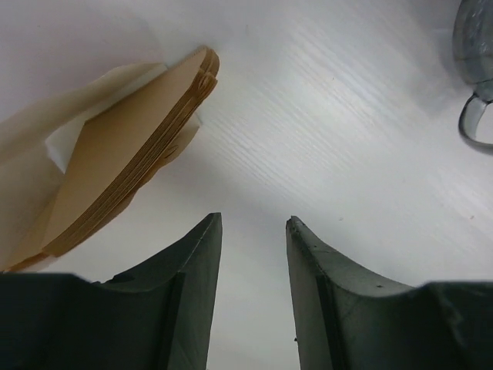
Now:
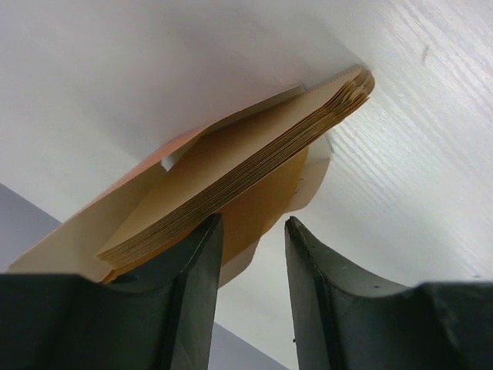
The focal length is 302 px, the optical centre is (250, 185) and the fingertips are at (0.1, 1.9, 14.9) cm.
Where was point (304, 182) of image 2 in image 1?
[177, 147]
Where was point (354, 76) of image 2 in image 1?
[201, 61]
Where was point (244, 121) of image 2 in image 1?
[121, 104]
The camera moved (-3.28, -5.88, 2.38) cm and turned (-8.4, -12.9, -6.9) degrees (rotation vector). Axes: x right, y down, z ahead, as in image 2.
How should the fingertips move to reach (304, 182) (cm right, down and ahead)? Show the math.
In image 1: (177, 147)
Lens distortion: small
Without the rotation = (177, 147) rotated by (8.4, 12.9, 6.9) degrees = (253, 98)
Shift in y = 98 - 182 = -84 px
Pixels from centre = 98 - 185 = -87 px
Depth = (focal length * move down - pixels from centre * move ahead) / shift = (302 * (-5.88) - (-87) * 2.38) / (-84) = (-1775.76 - (-207.06)) / (-84) = -1568.7 / (-84) = 18.7 cm
Right of the camera = (x - centre x) * depth / focal length = (304 - 250) * 18.7 / 302 = 3.3 cm
Down from the camera = (y - centre y) * depth / focal length = (182 - 185) * 18.7 / 302 = -0.2 cm
Offset = (right, down, depth) - fingertips = (3.3, -0.2, 18.7) - (0.1, 1.9, 14.9) = (3.2, -2.1, 3.8) cm
Between the fingers? no
